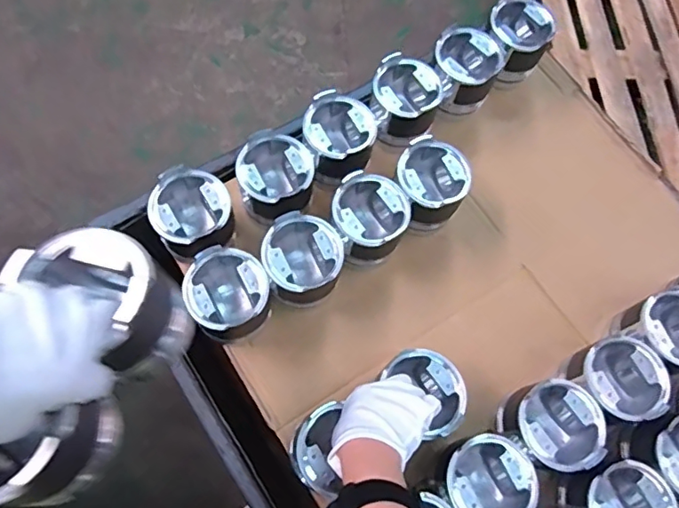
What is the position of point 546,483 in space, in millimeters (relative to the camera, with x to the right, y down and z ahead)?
(256, 284, 662)

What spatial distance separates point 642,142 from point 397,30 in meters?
0.780

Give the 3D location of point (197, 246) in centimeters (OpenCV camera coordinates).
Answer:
(-16.8, -0.9, 63.4)

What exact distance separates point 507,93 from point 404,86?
7.16 inches

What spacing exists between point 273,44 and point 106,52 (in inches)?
20.31

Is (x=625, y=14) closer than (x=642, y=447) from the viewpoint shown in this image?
No

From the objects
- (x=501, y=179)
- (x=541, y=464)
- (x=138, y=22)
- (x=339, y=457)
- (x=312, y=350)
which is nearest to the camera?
(x=339, y=457)

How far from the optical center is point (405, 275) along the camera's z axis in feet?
2.444

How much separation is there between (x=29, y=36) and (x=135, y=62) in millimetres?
365

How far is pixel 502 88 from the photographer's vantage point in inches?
33.45

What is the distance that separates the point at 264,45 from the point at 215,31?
6.96 inches

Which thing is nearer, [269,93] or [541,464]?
[541,464]

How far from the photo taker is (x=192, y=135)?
168.0cm

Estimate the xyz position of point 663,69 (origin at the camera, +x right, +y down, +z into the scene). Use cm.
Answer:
(96.1, -54.7, 158.6)

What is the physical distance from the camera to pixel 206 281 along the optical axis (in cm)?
65.5

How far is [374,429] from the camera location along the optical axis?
0.519 meters

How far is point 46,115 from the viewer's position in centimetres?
159.6

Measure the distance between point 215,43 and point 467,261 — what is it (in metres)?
1.298

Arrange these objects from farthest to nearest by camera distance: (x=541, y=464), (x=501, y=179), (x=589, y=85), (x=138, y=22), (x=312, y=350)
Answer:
(x=138, y=22) > (x=589, y=85) > (x=501, y=179) > (x=312, y=350) > (x=541, y=464)

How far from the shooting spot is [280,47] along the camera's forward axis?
5.549 ft

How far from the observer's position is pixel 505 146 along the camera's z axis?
84.4cm

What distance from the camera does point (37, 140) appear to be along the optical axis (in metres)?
1.592

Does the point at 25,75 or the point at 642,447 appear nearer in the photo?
the point at 642,447
